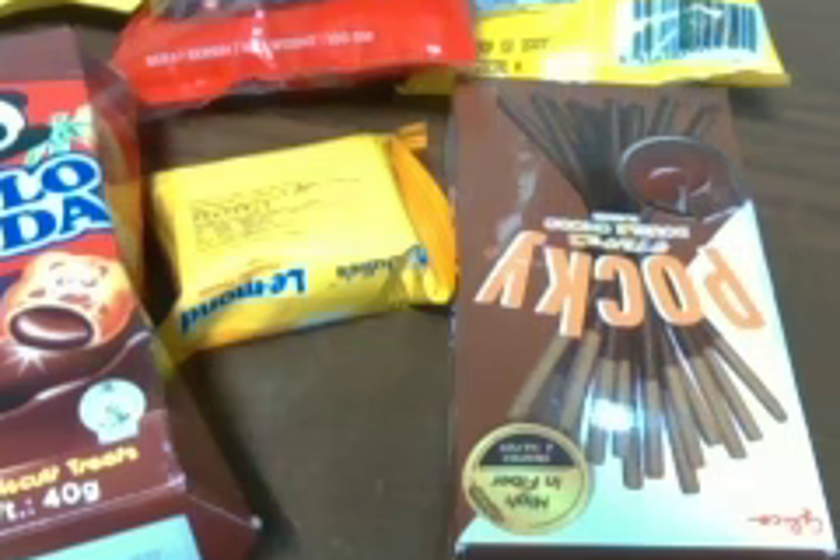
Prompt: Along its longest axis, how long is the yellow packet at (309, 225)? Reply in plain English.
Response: That's around 6.6 centimetres.

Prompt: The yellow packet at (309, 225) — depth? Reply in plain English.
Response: About 26.6 centimetres from the camera.

